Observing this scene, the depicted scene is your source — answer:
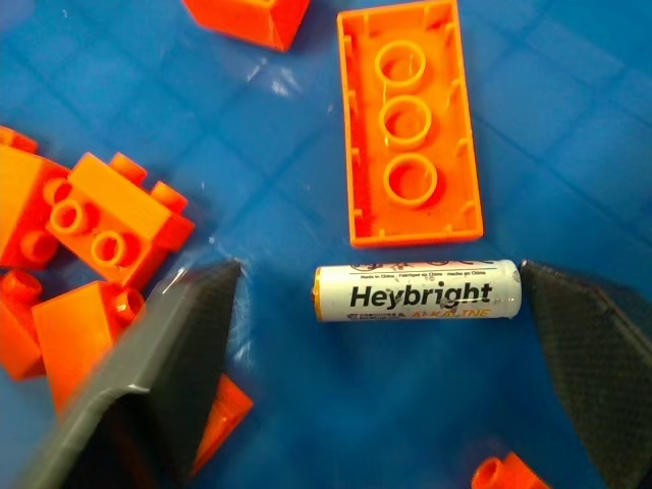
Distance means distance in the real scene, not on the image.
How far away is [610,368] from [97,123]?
5.86 inches

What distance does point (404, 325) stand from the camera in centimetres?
10.4

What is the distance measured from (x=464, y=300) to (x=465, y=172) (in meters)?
0.034

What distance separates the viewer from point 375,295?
9.3 centimetres

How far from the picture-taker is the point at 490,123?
0.110 metres

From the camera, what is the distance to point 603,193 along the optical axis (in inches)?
4.13

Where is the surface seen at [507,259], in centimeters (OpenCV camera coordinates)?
(4.8, 0.4, 10.3)

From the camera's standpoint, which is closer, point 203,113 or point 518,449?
point 518,449

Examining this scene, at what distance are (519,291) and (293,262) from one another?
5.7 centimetres

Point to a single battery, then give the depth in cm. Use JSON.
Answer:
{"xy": [418, 290], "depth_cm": 9.3}

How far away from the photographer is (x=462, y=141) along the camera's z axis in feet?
0.340

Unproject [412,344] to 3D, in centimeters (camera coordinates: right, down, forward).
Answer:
(2.3, 2.6, 10.3)

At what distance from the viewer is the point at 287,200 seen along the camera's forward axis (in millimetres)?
115

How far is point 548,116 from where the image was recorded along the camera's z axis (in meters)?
0.110

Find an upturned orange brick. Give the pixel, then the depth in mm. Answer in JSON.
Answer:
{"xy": [412, 122], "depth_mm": 108}

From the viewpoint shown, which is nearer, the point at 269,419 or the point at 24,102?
the point at 269,419

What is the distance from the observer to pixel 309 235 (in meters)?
0.112

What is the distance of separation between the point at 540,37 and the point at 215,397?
128 mm
